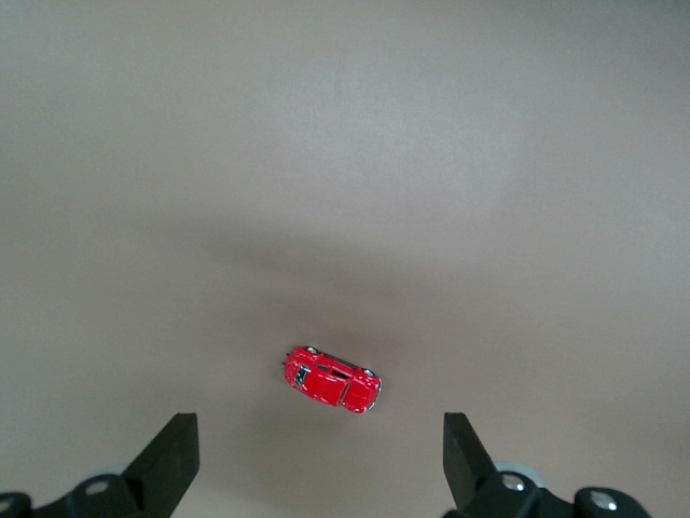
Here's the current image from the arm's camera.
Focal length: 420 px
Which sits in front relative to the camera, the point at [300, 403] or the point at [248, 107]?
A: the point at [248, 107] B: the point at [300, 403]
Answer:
A: the point at [248, 107]
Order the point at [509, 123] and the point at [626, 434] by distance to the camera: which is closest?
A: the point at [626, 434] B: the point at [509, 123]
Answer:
B: the point at [509, 123]
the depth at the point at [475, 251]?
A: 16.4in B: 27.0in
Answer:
A: 16.4in
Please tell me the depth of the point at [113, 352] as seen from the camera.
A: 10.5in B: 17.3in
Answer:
B: 17.3in
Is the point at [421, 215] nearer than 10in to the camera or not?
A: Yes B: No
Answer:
B: No
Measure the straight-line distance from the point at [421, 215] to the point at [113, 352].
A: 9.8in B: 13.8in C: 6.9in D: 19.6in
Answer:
B: 13.8in
